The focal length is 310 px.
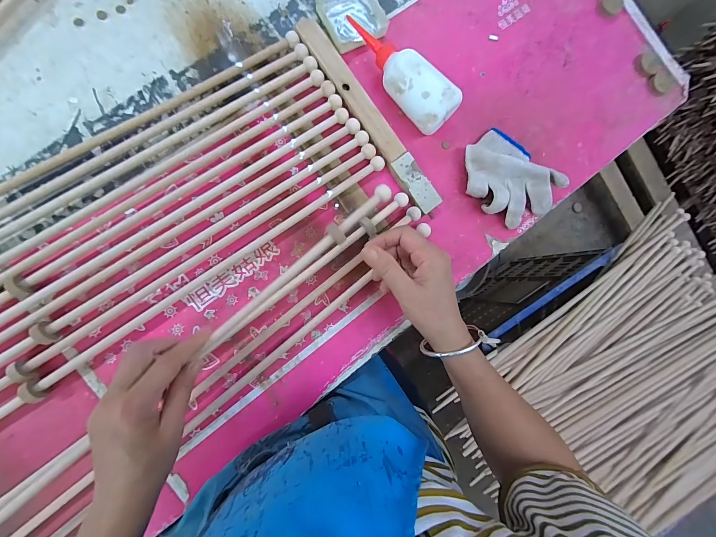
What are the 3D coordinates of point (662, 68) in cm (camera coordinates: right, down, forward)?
(46.8, -30.7, 46.9)

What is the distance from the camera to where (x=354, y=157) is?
401mm

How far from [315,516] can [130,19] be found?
1.849 feet

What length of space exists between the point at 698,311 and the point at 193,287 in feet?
3.50

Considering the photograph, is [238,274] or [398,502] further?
[238,274]

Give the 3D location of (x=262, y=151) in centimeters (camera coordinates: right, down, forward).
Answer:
(-12.3, -15.1, 39.3)

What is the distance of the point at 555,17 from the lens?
45.6 centimetres

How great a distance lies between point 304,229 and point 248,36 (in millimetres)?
261

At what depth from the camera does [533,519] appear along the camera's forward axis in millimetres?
232

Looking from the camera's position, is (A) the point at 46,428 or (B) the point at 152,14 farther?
(B) the point at 152,14

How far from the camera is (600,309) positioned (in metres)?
0.70

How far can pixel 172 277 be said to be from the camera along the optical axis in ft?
1.22

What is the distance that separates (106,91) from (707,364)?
47.96 inches

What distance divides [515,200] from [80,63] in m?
0.57

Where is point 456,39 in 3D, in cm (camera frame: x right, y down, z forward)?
(14.2, -32.9, 43.9)

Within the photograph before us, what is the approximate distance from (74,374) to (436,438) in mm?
455

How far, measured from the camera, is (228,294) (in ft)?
1.25

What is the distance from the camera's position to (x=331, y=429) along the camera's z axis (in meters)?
0.28

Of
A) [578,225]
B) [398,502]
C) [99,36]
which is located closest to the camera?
[398,502]

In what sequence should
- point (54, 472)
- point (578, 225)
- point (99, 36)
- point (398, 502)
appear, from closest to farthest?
point (398, 502)
point (54, 472)
point (99, 36)
point (578, 225)

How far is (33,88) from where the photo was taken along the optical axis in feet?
1.18

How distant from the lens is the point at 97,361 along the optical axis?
0.35m
